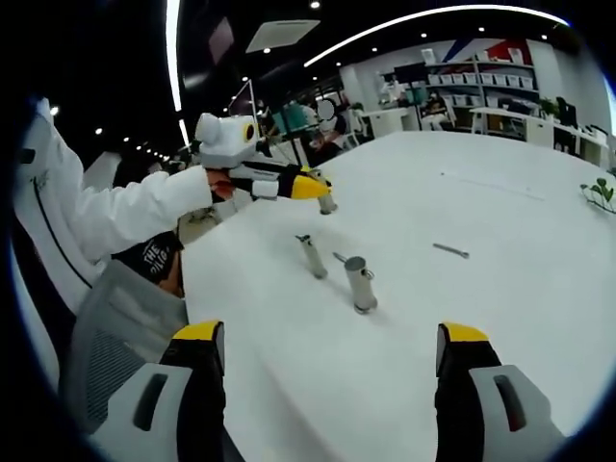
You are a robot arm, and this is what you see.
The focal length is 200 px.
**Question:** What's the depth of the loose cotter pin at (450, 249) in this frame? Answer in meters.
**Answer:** ~0.227 m

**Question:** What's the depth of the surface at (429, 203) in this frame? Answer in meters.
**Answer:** ~0.326 m

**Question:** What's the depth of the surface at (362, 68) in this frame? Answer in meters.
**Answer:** ~3.964 m

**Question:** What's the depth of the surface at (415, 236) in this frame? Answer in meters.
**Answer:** ~0.273 m

